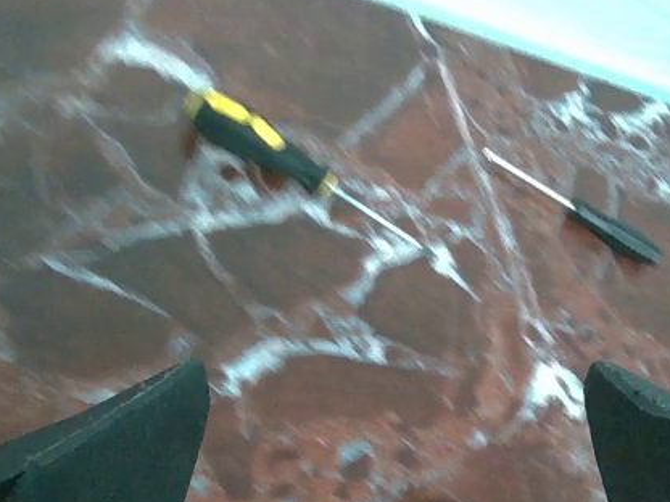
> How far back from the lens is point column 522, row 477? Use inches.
12.4
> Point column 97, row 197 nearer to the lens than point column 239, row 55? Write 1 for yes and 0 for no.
1
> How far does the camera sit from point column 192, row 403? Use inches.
5.5
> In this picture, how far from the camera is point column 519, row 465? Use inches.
12.5
